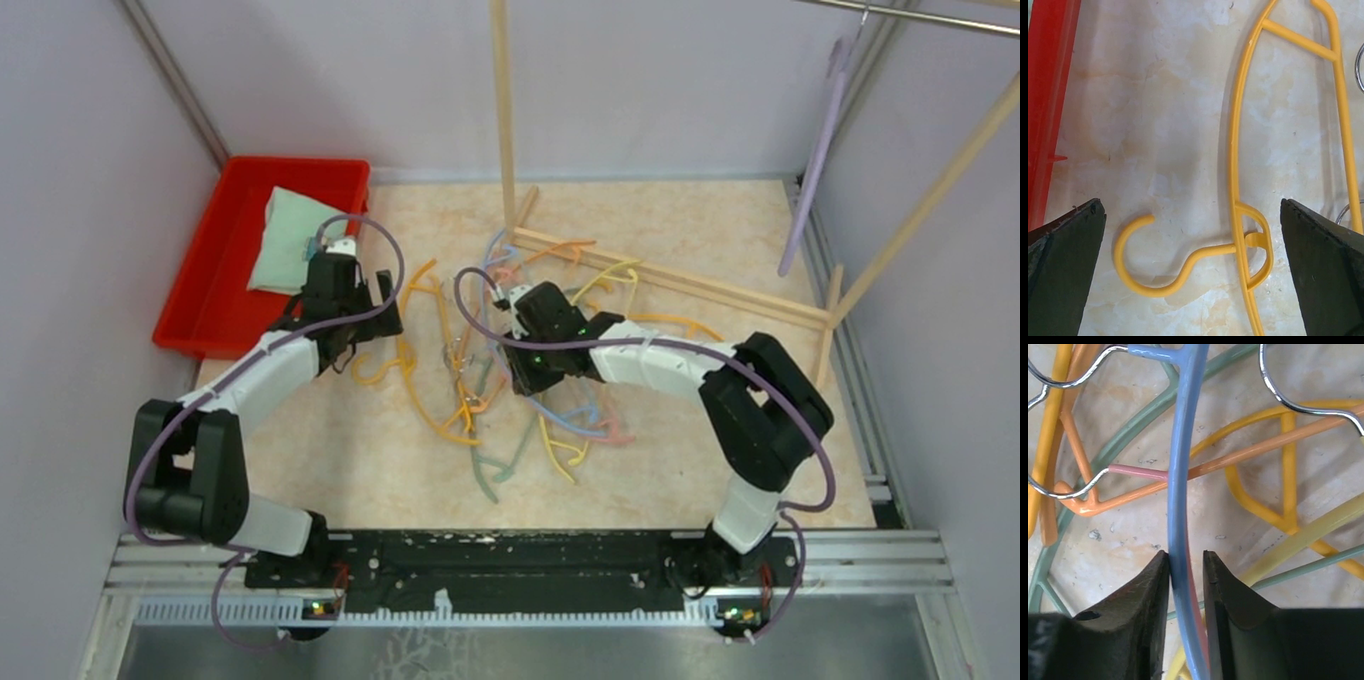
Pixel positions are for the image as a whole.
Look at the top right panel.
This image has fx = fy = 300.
**depth check: point (1302,211) beyond point (1230,74)?**
No.

**How far off is point (1253,66) from whoever took this picture? Use millimetres. Leave out the unit.**
221

**Say how much deeper point (1160,166) sits than point (1036,209). Use millimetres. Leave out the unit.**
71

**How far is point (1341,120) from where the picture was taken? Use millimetres. Leave out the unit.**
225

**What distance separates point (1297,263) from the camera? Use millimetres. Leave out the unit.**
125

**How far is it from point (1297,263) over to point (1160,166)? Use millimetres. Leave out the unit.**
123

